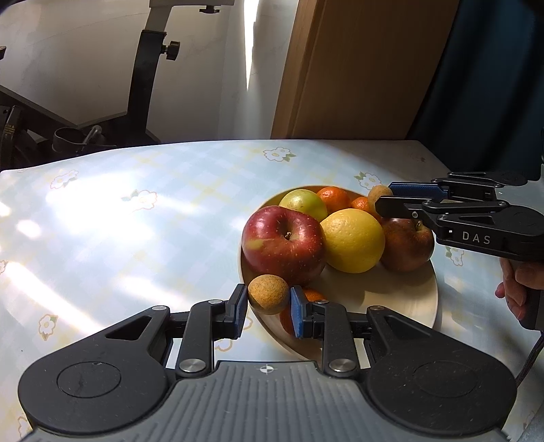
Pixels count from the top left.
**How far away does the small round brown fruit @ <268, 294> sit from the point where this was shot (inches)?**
It's 5.7 in away.

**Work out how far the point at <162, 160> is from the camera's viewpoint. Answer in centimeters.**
Its depth is about 31.5 cm.

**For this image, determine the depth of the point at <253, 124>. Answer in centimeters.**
That's 61.2 cm.

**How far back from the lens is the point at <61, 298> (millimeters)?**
Roughly 164 mm.

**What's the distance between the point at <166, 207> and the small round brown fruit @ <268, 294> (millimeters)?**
Around 171 mm, point to point.

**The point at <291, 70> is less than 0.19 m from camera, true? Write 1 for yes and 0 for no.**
0

